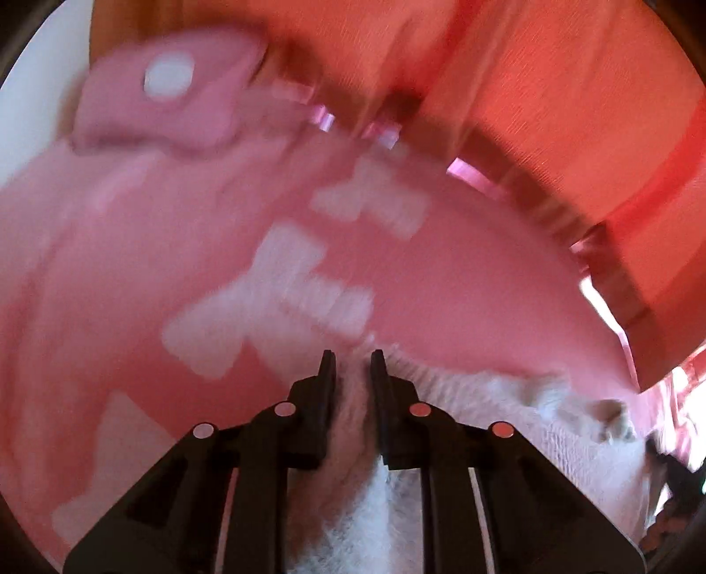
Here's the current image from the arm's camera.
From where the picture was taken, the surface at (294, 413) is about 7.7 centimeters away.
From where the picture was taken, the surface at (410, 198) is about 25.0 centimeters away.
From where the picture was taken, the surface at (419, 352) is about 15.9 centimeters away.
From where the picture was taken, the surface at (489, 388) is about 14.7 centimeters away.
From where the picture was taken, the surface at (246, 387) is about 11.8 centimeters away.
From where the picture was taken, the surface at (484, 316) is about 19.4 centimeters away.
